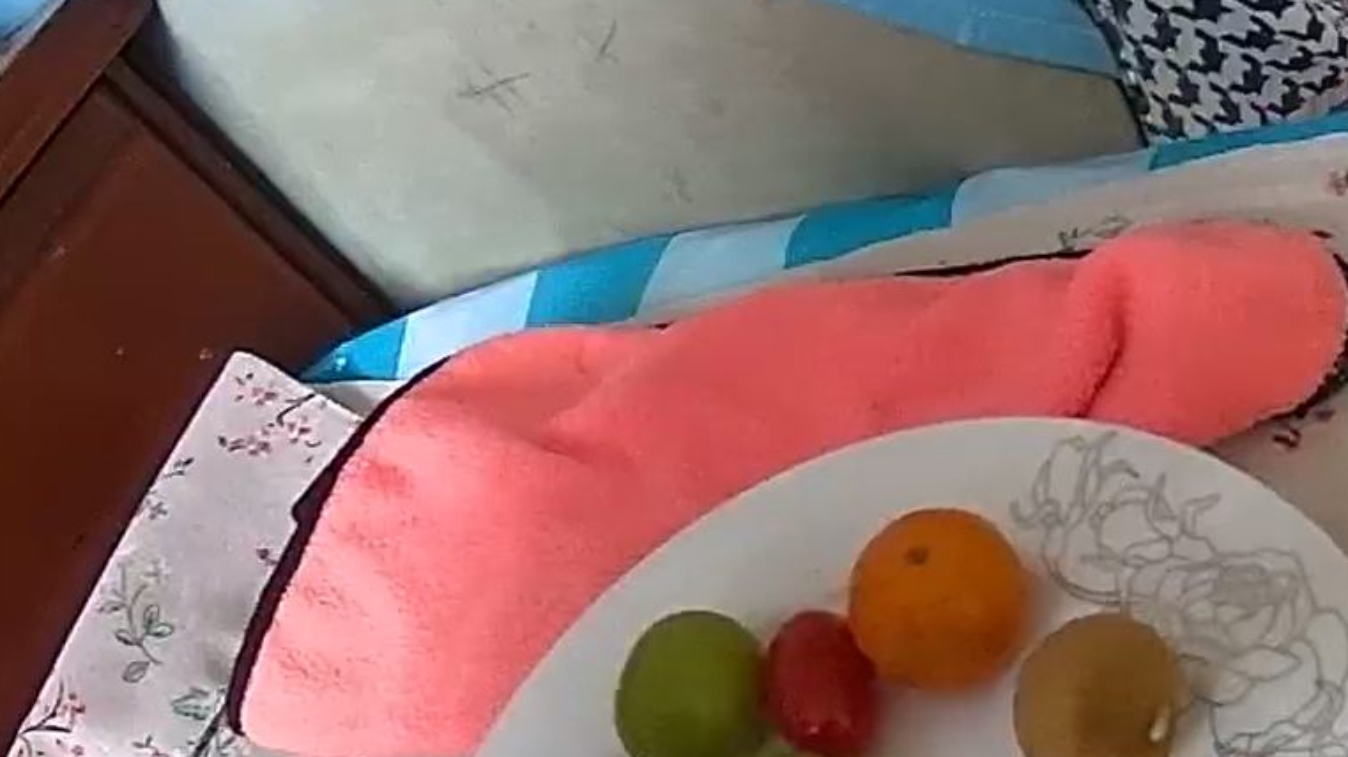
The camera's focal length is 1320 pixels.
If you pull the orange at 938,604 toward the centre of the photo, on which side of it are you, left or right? Left.
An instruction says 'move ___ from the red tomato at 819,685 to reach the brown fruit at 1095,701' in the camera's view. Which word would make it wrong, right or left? Left.
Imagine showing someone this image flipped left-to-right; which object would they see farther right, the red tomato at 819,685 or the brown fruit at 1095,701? The red tomato.
